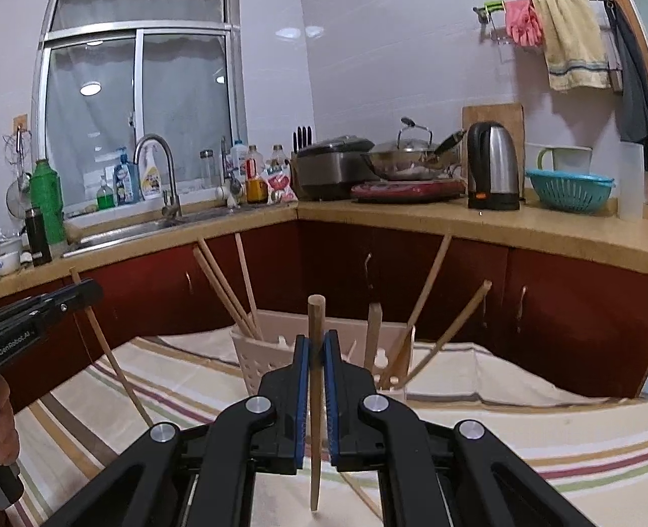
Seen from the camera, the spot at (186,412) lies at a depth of 0.38 m.
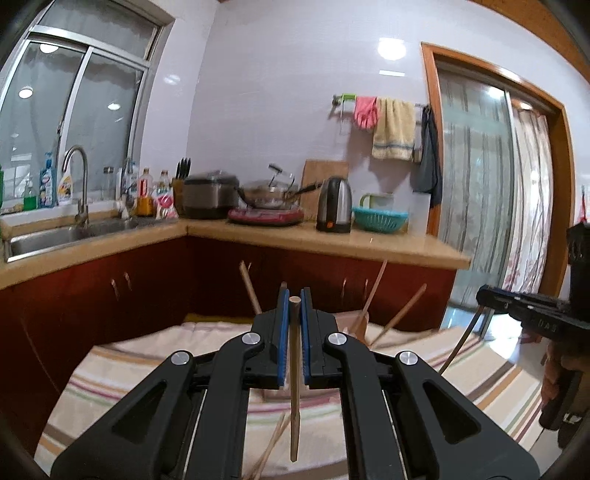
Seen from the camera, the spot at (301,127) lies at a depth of 1.27 m.
